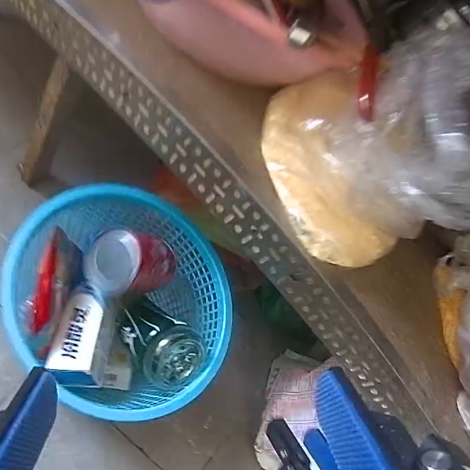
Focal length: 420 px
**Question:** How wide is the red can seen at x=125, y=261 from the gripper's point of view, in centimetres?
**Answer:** My estimate is 6.9 centimeters.

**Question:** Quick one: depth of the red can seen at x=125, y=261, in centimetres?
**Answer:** Somewhere near 43.7 centimeters.

